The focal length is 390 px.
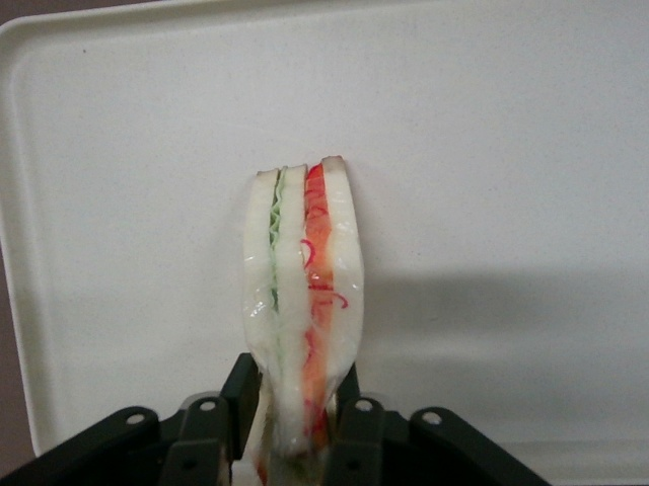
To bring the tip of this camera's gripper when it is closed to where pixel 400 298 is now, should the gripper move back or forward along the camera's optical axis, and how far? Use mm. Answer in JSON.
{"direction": "forward", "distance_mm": 51}

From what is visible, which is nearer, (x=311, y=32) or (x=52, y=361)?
(x=311, y=32)

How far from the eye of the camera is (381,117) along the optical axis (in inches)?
8.09

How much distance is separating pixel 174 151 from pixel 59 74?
7.6 centimetres

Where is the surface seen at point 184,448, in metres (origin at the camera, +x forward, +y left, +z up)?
(0.091, 0.034, -0.047)

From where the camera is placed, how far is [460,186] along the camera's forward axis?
20.6 cm

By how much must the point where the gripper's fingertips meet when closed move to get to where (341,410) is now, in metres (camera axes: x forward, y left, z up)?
(-0.044, -0.016, 0.003)

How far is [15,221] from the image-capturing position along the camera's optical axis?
0.22 meters

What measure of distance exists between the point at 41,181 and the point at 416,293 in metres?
0.22

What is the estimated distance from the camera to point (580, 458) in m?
0.22

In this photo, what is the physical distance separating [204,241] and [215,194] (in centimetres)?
2.7

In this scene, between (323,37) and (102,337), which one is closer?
(323,37)

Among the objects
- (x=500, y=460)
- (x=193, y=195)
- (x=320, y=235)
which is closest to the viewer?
(x=500, y=460)

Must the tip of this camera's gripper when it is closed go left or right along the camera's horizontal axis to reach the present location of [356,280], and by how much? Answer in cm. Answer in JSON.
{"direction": "right", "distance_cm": 2.3}

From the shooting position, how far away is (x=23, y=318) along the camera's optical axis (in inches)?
9.02

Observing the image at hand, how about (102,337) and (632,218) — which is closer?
(632,218)

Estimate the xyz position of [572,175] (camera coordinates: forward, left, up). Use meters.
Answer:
(0.201, -0.126, 0.038)

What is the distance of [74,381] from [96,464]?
0.17 meters

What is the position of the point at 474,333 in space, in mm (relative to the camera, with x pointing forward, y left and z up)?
(213, -80, -46)

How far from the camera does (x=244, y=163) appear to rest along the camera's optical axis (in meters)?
0.21

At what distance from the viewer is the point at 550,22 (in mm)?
195

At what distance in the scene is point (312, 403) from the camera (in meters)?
0.13

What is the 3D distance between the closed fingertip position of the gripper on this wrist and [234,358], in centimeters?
7.4

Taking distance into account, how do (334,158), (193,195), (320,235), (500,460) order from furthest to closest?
(193,195)
(334,158)
(320,235)
(500,460)

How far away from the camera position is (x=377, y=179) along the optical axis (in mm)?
209

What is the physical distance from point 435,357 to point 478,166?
4.16 inches

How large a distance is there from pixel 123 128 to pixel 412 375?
21.0 centimetres
